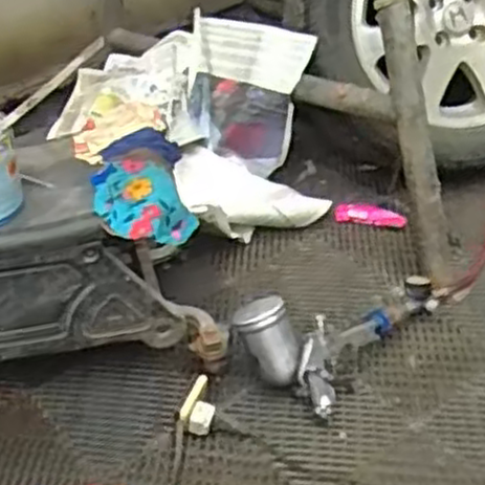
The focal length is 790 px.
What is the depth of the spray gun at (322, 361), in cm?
119.3
